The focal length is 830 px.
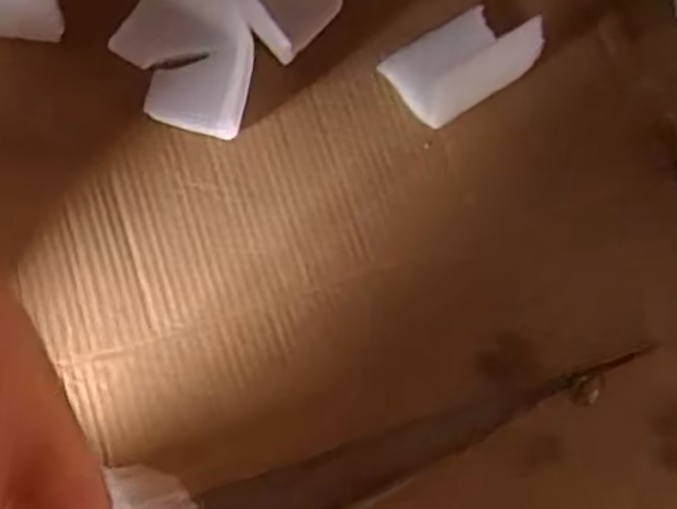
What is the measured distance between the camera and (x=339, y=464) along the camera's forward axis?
1.977ft

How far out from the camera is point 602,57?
0.640 m

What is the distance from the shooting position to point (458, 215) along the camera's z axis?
24.88 inches

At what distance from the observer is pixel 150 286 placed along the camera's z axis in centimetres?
60.8

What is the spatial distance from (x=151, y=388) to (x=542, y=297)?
29.1 centimetres

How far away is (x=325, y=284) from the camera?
0.613 m

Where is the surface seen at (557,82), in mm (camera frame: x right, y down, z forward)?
(170, -134, 645)

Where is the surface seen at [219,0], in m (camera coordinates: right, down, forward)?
(-0.086, -0.184, 0.588)

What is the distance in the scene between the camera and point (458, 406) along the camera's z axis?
0.605 metres

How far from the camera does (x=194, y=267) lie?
0.612 meters

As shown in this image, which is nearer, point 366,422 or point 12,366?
point 12,366

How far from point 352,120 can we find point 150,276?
193mm

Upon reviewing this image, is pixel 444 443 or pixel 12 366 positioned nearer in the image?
pixel 12 366

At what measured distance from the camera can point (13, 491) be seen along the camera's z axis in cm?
26.6

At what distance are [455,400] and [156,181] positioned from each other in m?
0.272

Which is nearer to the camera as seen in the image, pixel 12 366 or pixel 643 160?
pixel 12 366

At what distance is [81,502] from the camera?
282 mm

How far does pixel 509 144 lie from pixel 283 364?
0.791 feet

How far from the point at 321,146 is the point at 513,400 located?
23.3 centimetres

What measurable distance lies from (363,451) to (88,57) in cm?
35.5

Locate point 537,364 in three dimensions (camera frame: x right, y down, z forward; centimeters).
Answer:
(14.3, 7.8, 61.0)
